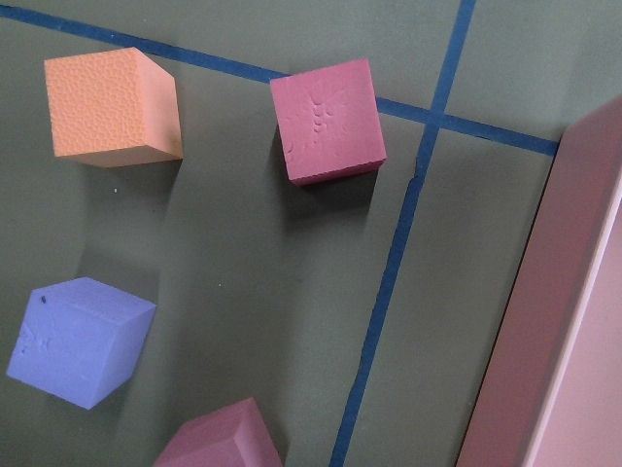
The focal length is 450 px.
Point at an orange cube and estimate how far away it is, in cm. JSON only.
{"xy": [113, 99], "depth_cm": 27.5}
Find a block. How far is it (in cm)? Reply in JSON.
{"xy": [85, 328], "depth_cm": 28.3}
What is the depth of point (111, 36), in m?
0.333
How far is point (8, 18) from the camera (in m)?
0.339
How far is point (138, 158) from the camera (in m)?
0.309
